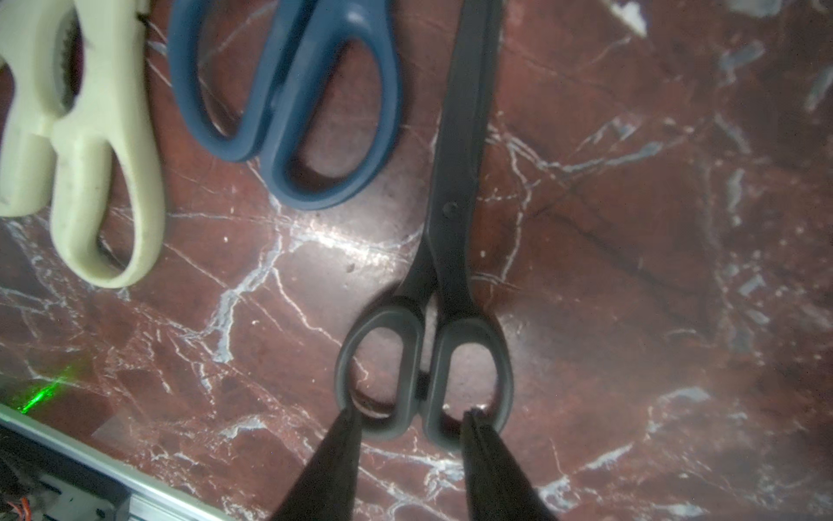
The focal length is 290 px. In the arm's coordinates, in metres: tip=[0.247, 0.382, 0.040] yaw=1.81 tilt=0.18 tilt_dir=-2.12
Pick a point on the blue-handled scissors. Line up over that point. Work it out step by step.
Blue-handled scissors: at (313, 26)
Where the gripper would land: (418, 375)
Error right in the image ~ -0.029 m
Error up in the image ~ 0.107 m
Image right, in the arm's axes = (cos(yaw), sin(yaw)) = (cos(1.81), sin(1.81)) = (-0.237, 0.972)
Image up, in the arm's axes = (-sin(yaw), cos(yaw)) = (-0.972, -0.237)
Move = error right * image right + error up * image up = -0.029 * (-0.237, 0.972) + 0.107 * (-0.972, -0.237) = (-0.097, -0.054) m
Goal = tip + move = (0.247, 0.382) + (-0.097, -0.054) = (0.150, 0.328) m
Distance to move = sqrt((-0.097)**2 + (-0.054)**2) = 0.111 m
Lined up already (within 0.02 m)? 0.111 >= 0.02, so no
